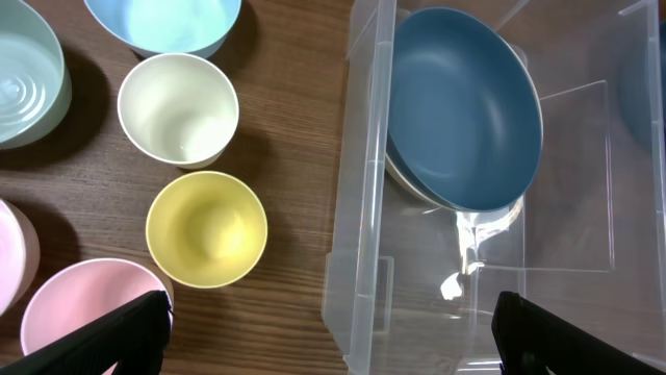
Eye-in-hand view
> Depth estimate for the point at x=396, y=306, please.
It's about 13.4 in away.
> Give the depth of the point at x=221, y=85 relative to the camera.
Roughly 9.8 in.
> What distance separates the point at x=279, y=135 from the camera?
About 12.9 in from the camera.
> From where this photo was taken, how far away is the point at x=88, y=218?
Around 10.7 in.
